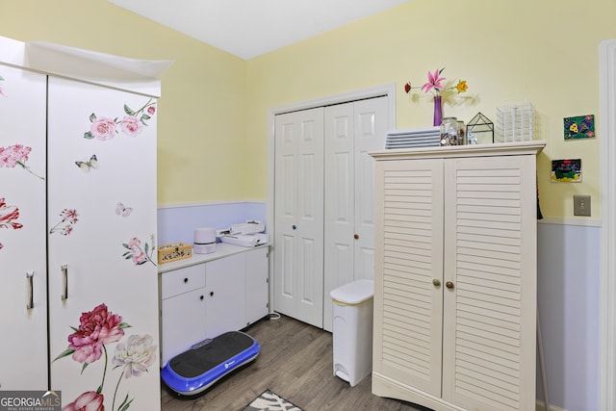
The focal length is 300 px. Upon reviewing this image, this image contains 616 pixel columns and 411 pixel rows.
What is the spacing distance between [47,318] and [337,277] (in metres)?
2.00

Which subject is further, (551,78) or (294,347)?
(294,347)

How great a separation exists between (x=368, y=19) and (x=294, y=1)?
64cm

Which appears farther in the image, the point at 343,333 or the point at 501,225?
the point at 343,333

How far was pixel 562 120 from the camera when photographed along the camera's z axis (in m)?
1.71

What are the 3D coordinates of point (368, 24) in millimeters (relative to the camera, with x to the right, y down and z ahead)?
(496, -1493, 2449)

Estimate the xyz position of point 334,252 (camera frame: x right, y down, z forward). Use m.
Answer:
(0.24, 0.43, 2.73)

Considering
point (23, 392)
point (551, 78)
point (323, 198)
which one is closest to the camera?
point (23, 392)

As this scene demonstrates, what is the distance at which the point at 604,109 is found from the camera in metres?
1.60

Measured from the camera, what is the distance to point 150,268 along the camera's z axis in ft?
5.64

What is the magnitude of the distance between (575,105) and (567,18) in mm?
498

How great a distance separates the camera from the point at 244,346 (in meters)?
2.27

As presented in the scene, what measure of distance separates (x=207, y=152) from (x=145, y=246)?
147 centimetres

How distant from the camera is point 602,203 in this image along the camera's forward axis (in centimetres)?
162

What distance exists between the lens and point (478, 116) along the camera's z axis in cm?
194

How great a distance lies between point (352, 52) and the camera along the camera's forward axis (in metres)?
2.54

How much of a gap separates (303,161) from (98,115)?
173cm

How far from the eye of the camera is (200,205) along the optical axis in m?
2.88

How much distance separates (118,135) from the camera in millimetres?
1564

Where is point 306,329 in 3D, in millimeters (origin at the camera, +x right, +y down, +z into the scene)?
(-14, 1187, 2838)

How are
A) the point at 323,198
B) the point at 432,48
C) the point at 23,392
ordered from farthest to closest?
the point at 323,198
the point at 432,48
the point at 23,392

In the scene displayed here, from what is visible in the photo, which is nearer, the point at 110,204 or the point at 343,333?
the point at 110,204

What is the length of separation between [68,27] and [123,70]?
1014 millimetres
